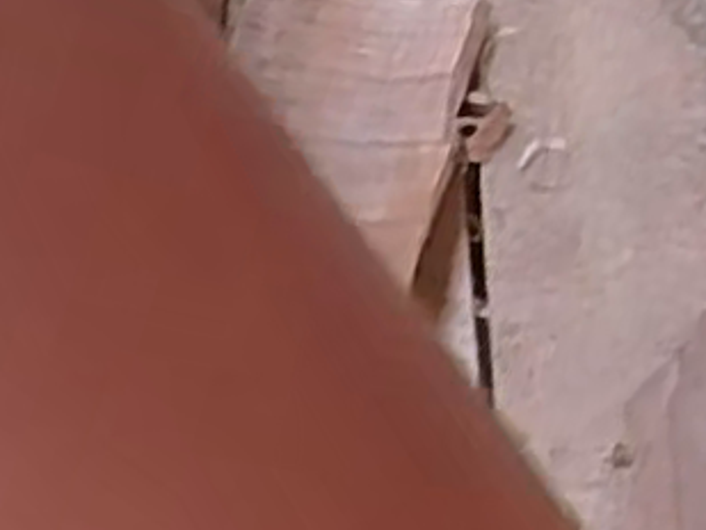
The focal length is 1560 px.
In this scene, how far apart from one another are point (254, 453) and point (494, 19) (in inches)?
13.02

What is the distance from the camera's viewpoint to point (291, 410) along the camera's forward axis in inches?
5.98

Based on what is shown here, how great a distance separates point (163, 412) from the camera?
148 millimetres

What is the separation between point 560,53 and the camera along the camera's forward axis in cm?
45.7

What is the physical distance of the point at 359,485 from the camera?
156 mm

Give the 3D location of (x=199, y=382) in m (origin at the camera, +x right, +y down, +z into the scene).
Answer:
(-0.014, 0.011, 0.148)

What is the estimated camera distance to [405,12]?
46.3 cm

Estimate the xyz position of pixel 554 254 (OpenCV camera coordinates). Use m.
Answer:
(0.053, -0.003, 0.408)

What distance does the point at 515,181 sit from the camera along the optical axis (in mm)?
421

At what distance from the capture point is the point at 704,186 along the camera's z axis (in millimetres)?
423

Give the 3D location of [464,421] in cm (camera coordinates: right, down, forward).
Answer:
(1.2, 1.6, 16.2)

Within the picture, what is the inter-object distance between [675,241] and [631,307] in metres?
0.03

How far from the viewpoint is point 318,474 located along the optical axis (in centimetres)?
15.4

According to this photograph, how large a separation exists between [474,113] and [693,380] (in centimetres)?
13.0

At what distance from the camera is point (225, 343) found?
0.482 feet
